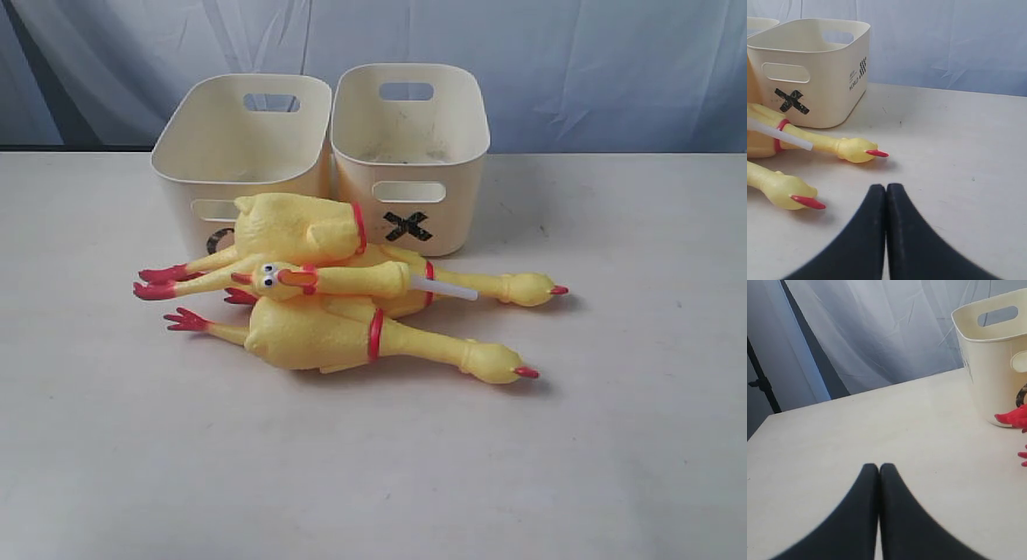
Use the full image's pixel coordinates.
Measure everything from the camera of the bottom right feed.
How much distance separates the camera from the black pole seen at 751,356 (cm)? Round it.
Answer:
around 78cm
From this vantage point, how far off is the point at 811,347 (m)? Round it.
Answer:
around 0.98m
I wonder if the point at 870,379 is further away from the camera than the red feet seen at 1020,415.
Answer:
yes
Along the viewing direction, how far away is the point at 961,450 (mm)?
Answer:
around 428mm
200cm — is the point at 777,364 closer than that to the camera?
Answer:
yes
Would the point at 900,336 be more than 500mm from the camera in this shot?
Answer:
yes
